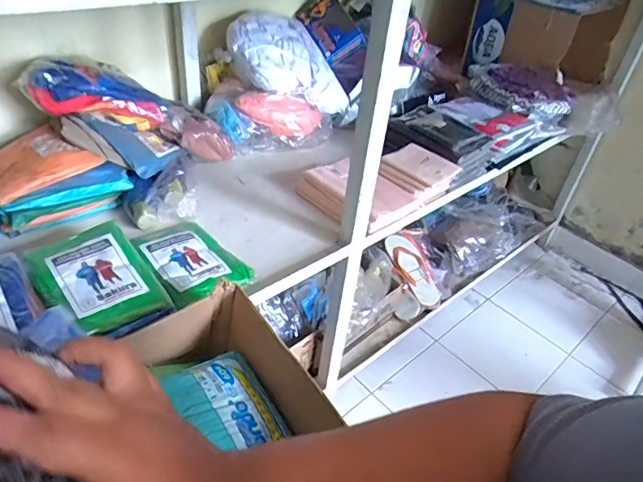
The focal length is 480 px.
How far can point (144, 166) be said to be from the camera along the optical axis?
0.922 m

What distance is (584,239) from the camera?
6.409 feet

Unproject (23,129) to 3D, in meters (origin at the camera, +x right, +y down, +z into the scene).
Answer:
(-0.627, -0.235, 1.003)

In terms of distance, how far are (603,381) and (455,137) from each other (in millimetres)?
1007

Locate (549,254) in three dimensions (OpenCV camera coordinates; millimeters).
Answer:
(960, 56, 2007)

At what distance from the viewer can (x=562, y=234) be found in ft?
6.564

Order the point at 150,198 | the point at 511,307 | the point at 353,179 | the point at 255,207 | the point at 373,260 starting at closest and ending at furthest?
the point at 353,179 < the point at 150,198 < the point at 255,207 < the point at 373,260 < the point at 511,307

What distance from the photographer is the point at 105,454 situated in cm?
22.3

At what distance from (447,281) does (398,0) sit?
1046 mm

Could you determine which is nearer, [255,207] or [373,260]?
[255,207]

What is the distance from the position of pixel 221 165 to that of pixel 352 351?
59.1 cm

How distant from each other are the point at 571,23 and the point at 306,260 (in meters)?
1.118

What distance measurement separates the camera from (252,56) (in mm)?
1090

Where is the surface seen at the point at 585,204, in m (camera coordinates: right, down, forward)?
(1.045, -0.143, 1.883)

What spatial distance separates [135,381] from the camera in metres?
0.263

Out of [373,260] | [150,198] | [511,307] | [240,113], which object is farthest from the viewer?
[511,307]

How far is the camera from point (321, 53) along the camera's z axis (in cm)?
124.7

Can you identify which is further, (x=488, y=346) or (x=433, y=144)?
(x=488, y=346)

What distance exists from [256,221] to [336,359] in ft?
1.464

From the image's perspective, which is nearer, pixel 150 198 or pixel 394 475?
pixel 394 475

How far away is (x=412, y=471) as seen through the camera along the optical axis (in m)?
0.294

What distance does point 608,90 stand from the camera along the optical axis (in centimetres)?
148.6

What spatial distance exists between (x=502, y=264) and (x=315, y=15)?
115.4cm
